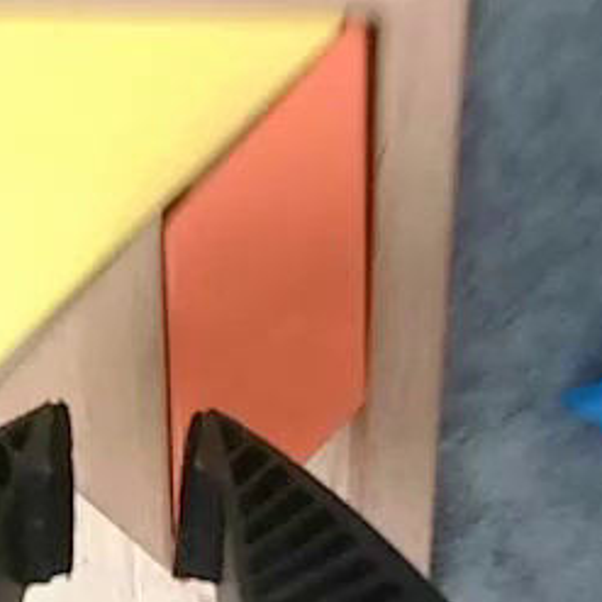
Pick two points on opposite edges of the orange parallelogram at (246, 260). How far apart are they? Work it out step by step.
Real size ≈ 2.6 cm
Edge pixels: (164, 260), (369, 260)
Size in pixels = 369 - 164 = 205 px
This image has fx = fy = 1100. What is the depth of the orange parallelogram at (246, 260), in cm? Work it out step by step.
Depth = focal length × real size / size in pixels = 1100 × 2.6 / 205 = 14.0 cm
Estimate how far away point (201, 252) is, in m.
0.14
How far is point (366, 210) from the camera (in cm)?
13.9
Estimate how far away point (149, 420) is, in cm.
14.3
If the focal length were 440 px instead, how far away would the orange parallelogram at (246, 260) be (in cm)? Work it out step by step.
Depth = focal length × real size / size in pixels = 440 × 2.6 / 205 = 5.6 cm
